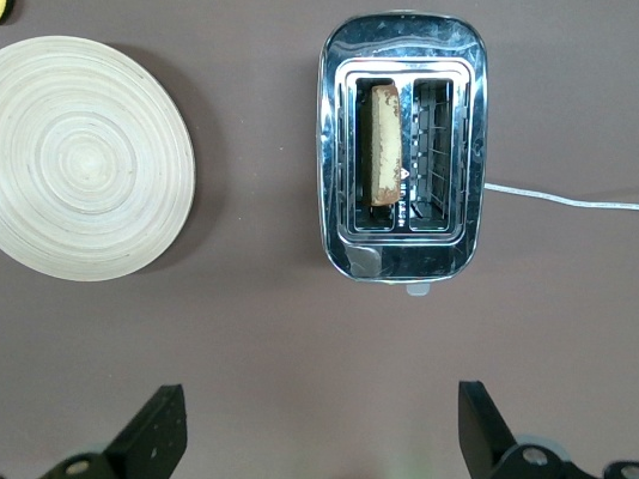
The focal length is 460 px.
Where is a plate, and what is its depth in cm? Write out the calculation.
Location: (80, 153)
Endpoints: (81, 38), (81, 280)
Apparent span = 280 - 38 = 242 px
True span ≈ 30.2 cm
Depth = focal length · true span / apparent span = 460 · 30.2 / 242 = 57.4 cm
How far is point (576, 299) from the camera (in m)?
0.640
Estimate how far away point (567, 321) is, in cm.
64.6
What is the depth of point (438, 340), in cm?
65.4
